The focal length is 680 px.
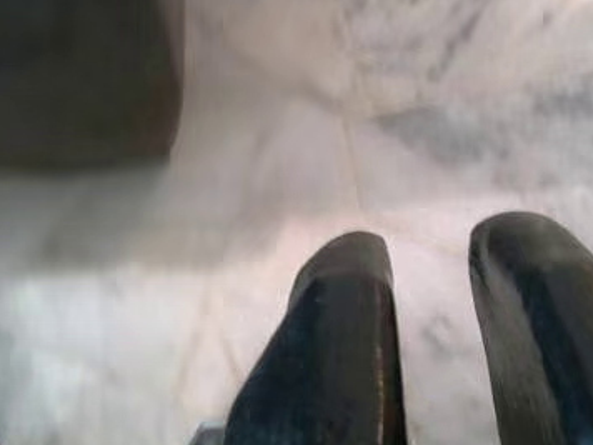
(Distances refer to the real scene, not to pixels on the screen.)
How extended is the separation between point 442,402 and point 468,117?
28.4 cm

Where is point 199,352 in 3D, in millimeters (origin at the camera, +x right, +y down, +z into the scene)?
(-93, 125, 653)

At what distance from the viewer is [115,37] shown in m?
0.365

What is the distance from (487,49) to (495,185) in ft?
0.468

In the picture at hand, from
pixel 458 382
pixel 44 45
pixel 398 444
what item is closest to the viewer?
pixel 398 444

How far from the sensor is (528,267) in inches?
2.91

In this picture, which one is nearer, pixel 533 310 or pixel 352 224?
pixel 533 310

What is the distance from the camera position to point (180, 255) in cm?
66.4

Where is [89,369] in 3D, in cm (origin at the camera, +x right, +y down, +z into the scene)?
(-19.7, 14.0, 65.3)

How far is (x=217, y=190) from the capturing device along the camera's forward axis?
26.49 inches

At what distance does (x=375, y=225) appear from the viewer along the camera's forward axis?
2.183 ft

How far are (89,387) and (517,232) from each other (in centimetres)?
63.1

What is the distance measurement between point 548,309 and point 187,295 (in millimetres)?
608

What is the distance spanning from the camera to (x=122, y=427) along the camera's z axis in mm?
645

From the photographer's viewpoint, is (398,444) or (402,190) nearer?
(398,444)

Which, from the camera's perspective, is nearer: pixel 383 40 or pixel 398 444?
pixel 398 444

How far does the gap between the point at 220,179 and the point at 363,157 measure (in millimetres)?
144

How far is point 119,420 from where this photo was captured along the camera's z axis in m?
0.646

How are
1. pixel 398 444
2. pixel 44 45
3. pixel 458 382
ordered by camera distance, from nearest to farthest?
pixel 398 444
pixel 44 45
pixel 458 382

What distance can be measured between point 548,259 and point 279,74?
63.6 centimetres

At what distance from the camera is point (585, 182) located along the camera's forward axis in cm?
66.7

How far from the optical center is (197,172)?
676 mm

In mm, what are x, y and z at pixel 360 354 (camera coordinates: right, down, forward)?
(6, 13, 67)
